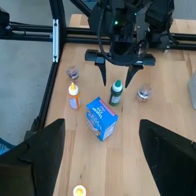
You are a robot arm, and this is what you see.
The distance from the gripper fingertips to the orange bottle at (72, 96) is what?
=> Roughly 0.404 metres
